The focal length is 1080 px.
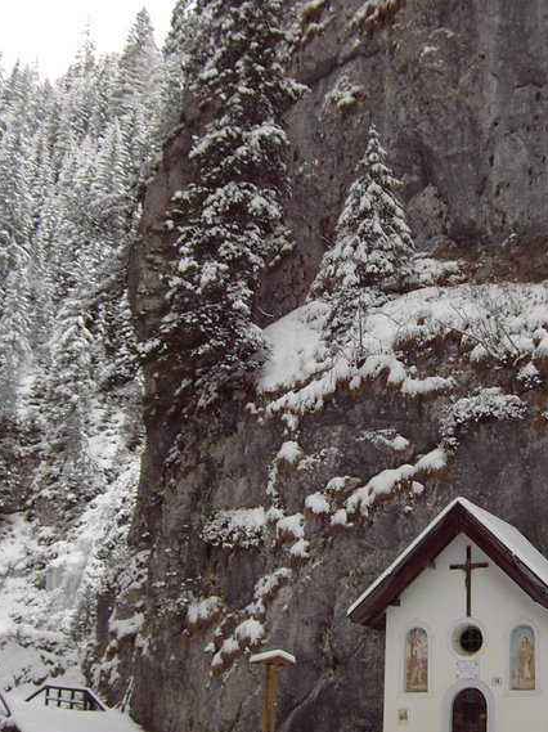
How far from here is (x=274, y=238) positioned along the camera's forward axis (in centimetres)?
3564

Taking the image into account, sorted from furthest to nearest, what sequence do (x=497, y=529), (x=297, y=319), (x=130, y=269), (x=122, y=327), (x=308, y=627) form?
(x=122, y=327)
(x=130, y=269)
(x=297, y=319)
(x=308, y=627)
(x=497, y=529)

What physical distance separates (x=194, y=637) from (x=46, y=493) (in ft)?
103

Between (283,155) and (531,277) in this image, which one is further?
(283,155)

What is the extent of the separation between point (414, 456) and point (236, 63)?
15.9m

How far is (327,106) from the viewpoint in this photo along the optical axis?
35201 millimetres

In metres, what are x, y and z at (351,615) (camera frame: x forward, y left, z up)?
(24.02, -1.73, -5.51)

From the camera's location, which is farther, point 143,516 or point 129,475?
point 129,475

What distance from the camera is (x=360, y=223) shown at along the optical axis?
3122cm

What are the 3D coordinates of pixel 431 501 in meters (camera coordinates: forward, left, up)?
(27.05, -3.95, -3.39)

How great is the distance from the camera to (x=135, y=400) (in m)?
51.4

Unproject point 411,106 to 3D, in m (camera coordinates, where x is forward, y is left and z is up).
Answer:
(32.52, -4.16, 7.90)

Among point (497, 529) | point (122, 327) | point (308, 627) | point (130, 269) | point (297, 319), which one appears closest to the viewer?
point (497, 529)

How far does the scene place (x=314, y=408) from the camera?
1206 inches

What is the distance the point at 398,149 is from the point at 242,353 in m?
7.80

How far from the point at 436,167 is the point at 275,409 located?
8.56 m

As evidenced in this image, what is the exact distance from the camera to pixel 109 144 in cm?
7114

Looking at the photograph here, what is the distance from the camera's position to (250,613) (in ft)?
95.9

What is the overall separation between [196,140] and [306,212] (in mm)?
6828

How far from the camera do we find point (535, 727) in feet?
70.9

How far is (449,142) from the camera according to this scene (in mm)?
31345

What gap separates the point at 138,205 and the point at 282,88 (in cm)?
1179

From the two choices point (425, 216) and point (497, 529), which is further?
point (425, 216)
